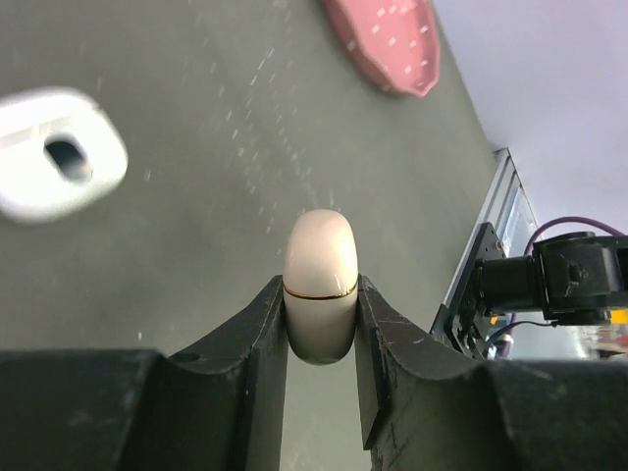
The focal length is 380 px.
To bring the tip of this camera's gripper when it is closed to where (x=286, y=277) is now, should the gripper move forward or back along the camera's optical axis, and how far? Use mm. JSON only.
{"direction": "back", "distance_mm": 36}

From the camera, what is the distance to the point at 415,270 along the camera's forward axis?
37.0 centimetres

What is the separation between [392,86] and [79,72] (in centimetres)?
26.5

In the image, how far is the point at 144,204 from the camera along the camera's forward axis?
0.190 m

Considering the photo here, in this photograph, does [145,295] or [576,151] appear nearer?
[145,295]

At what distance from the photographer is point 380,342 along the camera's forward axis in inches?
3.37

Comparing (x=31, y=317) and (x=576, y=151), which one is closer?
(x=31, y=317)

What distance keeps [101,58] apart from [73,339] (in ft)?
0.438

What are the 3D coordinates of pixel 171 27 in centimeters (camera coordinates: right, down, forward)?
(-8.5, -12.0, 21.8)

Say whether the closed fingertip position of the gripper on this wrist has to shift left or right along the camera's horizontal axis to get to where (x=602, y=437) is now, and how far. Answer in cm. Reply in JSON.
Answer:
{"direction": "right", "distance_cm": 2.1}

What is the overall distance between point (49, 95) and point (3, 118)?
2.1 centimetres

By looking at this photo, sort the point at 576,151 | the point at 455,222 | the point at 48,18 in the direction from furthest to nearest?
the point at 576,151
the point at 455,222
the point at 48,18

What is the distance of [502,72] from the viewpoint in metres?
0.581

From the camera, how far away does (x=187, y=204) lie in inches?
8.18

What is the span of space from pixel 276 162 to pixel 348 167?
80mm

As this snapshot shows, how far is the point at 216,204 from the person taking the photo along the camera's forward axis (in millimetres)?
221

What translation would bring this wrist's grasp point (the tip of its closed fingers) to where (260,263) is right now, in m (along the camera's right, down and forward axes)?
(-0.037, -0.002, 0.088)

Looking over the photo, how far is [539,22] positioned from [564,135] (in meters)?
0.176

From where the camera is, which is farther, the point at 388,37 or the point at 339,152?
the point at 388,37

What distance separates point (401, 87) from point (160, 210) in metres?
0.265

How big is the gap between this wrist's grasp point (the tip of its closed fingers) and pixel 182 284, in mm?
87

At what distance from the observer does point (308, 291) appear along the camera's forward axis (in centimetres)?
10.9

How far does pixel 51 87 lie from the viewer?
16.9 centimetres

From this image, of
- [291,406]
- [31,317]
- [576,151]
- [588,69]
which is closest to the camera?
[31,317]

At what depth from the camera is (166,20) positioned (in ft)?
0.710

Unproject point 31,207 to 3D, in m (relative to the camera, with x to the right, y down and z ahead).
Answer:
(-0.107, -0.011, 0.141)

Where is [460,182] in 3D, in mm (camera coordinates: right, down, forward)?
(180, -69, 487)
